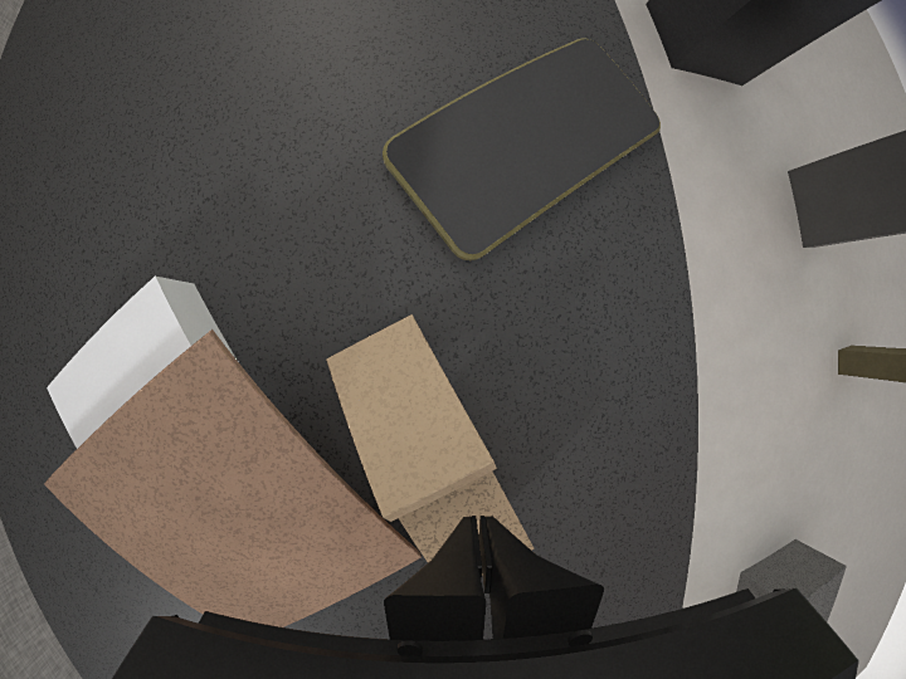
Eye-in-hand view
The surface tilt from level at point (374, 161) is 0°.
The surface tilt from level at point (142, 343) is 0°.
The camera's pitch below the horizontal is 83°.
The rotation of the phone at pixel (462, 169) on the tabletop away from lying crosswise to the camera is 37°.
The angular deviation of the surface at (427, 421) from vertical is 49°.
